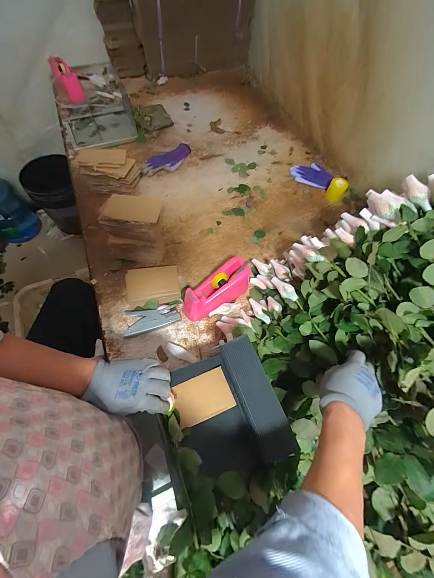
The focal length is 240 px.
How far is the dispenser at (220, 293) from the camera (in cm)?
67.2
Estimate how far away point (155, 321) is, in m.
0.656
